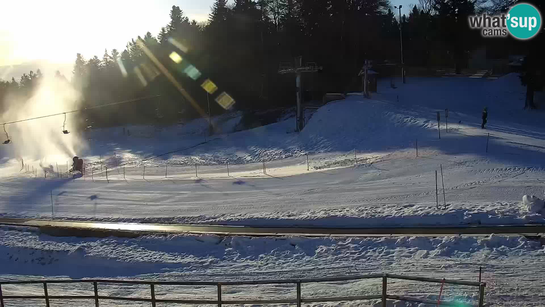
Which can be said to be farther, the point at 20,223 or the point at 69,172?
the point at 69,172

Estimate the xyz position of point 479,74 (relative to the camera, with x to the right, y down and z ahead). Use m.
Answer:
(28.19, -10.71, 59.47)

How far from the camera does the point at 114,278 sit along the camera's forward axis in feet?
55.2

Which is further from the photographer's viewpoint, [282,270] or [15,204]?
[15,204]

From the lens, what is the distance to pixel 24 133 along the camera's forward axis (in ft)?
231

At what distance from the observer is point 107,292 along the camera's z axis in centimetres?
1466

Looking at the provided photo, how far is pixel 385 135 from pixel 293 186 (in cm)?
1368

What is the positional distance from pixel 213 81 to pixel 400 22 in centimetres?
2752

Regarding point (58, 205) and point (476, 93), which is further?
point (476, 93)

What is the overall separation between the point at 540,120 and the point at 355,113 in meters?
15.7

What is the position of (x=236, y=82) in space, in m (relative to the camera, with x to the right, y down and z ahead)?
(-5.34, -10.52, 65.00)

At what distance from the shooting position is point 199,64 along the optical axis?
6475 centimetres

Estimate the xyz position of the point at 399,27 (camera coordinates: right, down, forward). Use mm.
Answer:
(17936, -17696, 61625)

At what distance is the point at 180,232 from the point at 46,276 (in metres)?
5.72

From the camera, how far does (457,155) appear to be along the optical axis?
27.2 meters

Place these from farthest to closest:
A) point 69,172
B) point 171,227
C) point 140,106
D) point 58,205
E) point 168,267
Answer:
point 140,106
point 69,172
point 58,205
point 171,227
point 168,267

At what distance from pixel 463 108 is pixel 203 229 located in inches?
1285

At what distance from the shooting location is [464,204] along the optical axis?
19.3 m

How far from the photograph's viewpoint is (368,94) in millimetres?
48344

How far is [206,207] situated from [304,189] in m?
5.68

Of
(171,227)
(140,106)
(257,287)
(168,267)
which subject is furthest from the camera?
(140,106)

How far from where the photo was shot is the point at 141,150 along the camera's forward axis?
5212cm

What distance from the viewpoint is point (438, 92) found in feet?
165
